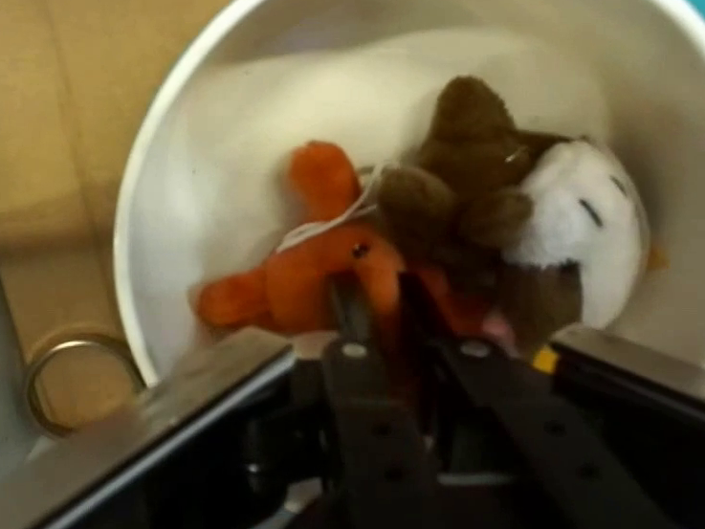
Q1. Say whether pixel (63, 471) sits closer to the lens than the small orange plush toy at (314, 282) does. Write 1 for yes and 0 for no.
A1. 1

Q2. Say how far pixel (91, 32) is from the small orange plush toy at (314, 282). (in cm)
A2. 8.6

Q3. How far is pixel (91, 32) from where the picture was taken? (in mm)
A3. 171

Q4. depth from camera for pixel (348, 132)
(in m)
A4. 0.187

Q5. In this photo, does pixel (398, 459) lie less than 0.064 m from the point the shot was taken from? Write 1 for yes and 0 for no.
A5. 0

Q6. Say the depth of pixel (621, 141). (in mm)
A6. 185

